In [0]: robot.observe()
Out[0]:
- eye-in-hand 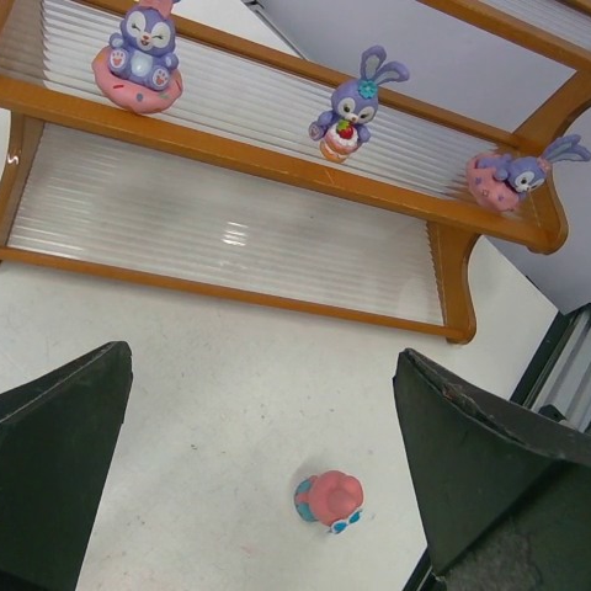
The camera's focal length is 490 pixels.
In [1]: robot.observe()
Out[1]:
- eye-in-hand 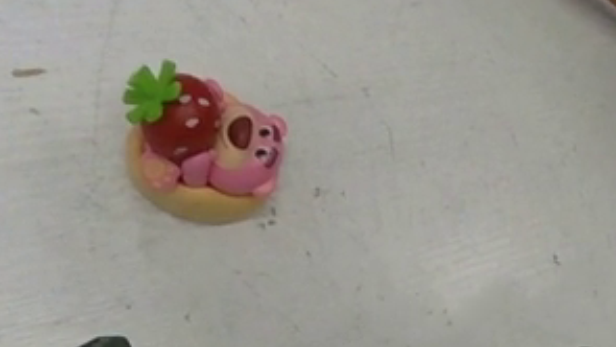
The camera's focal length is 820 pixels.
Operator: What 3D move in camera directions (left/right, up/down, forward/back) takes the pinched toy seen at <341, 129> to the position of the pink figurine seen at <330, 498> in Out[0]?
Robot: 0.8 centimeters left, 28.7 centimeters down, 0.2 centimeters forward
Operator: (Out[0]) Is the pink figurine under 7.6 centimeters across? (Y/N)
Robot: Y
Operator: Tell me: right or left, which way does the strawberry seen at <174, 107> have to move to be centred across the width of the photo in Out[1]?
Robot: right
